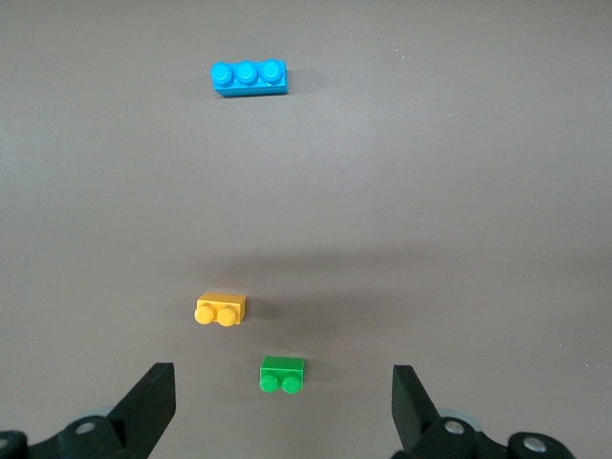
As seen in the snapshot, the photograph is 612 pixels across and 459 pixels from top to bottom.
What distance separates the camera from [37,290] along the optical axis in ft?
1.854

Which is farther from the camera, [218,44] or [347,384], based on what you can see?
[347,384]

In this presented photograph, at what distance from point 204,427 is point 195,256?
0.928 feet

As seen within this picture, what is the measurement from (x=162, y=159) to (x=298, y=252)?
9.37 inches

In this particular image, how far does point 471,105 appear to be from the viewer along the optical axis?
50.6cm

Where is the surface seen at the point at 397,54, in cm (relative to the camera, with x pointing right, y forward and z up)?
(11.9, 49.8, 24.2)

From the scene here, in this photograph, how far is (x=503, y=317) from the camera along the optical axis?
1.803ft

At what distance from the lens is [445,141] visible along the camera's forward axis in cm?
51.4

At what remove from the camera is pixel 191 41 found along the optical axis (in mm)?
503

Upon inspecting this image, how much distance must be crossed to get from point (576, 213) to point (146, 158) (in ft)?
2.029

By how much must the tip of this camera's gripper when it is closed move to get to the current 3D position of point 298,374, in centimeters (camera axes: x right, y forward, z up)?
(-0.4, 36.8, -14.0)

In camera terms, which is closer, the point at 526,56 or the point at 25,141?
the point at 526,56

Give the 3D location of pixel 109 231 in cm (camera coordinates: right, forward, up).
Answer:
(-29.7, 54.8, 0.3)

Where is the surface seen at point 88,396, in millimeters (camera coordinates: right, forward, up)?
(-355, 591, -262)

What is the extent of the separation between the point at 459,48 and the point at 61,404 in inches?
31.72

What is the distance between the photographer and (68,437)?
0.102 m

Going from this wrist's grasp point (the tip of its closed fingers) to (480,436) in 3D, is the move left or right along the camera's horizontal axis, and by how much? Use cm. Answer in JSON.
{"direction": "right", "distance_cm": 5.8}

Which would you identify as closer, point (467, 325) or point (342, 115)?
point (342, 115)

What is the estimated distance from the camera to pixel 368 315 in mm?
555

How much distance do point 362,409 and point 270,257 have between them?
0.926ft

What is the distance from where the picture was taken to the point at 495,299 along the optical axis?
54.6 cm

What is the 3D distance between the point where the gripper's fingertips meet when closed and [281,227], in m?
0.383

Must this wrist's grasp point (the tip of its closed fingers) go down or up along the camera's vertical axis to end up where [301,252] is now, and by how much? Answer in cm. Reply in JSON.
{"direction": "up", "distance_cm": 3.4}

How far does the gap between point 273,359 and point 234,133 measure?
339mm

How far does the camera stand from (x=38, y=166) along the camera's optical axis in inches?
21.09
